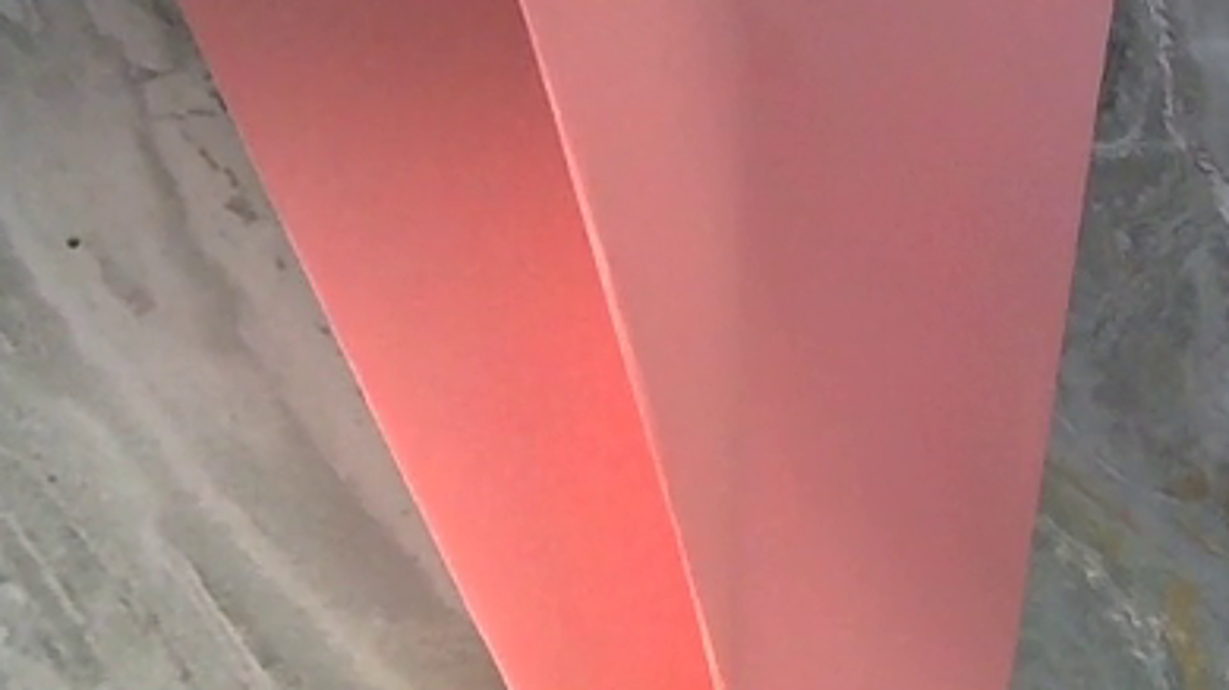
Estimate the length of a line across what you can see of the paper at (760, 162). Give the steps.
True size: about 9.3 cm
Endpoints: (221, 82), (1078, 210)
Size in pixels = sqrt((1078 - 221)^2 + (210 - 82)^2) = 867 px
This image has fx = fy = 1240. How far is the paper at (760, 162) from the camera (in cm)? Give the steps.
Depth = focal length * true size / size in pixels = 1240 * 9.3 / 867 = 13.3 cm
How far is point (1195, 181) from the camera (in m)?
0.149
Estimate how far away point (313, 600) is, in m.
0.104
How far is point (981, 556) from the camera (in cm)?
12.3
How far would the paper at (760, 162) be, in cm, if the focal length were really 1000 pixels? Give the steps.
Depth = focal length * true size / size in pixels = 1000 * 9.3 / 867 = 10.7 cm
